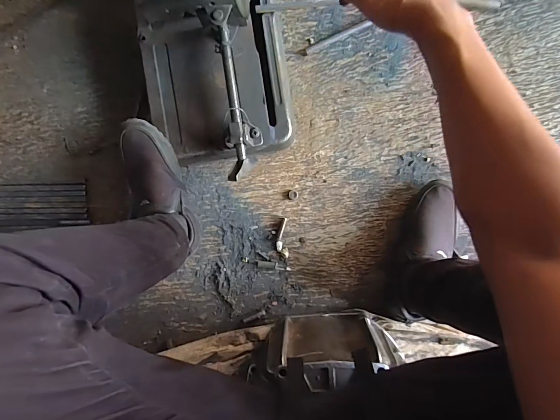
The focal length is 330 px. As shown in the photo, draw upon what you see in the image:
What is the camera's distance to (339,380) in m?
0.498

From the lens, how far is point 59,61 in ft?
2.167

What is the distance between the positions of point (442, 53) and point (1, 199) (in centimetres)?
82.7

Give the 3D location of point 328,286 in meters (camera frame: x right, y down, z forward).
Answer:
(0.098, 0.153, 0.653)

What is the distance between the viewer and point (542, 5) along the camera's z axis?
60.1 cm

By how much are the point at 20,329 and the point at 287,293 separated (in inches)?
19.96

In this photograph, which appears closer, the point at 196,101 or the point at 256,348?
the point at 196,101

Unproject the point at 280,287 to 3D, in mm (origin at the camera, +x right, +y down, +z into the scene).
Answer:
(1, 157, 661)

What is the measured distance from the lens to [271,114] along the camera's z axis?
0.582 meters

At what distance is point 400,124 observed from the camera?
63.0cm

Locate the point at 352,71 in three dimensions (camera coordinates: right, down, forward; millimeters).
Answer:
(143, -270, 632)

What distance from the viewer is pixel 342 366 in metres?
0.498

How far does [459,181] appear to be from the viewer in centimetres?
28.6

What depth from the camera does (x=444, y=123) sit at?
12.04 inches

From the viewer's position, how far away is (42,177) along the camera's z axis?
67.0cm

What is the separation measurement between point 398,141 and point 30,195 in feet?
2.454

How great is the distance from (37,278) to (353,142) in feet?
1.789

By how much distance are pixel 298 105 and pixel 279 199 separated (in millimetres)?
190

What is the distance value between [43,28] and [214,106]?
0.415 metres
